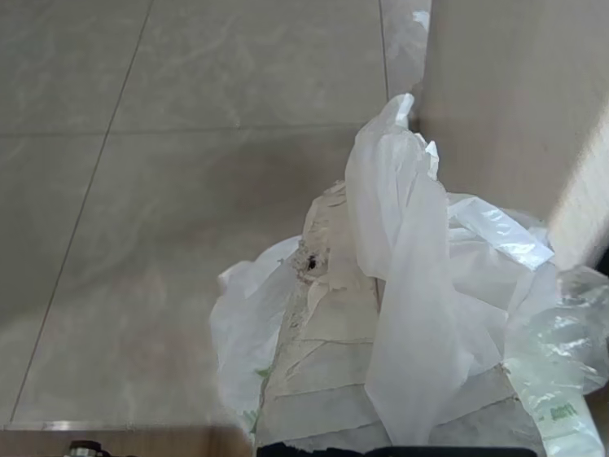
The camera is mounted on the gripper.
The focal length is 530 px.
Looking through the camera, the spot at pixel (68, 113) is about 1.193 m away.
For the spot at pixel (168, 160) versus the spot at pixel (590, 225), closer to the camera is the spot at pixel (590, 225).
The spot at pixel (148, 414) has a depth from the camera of 0.799 m.
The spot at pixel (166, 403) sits 0.806 m from the camera.
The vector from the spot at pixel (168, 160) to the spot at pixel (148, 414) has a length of 0.515 m.
